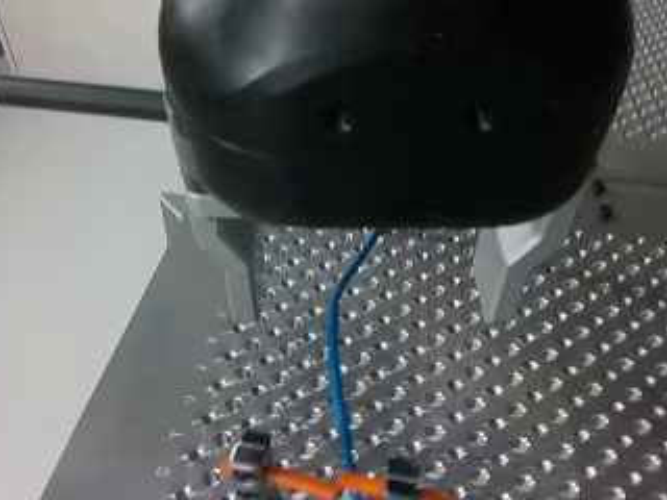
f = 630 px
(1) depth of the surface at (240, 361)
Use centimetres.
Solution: 33.6 cm
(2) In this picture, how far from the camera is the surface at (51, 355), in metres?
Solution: 1.245 m
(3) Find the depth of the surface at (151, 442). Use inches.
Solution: 11.8 in
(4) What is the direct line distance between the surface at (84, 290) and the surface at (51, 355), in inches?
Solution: 7.1 in
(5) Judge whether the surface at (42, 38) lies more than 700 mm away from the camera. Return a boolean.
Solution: True
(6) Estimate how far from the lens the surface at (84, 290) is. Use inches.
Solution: 54.3 in
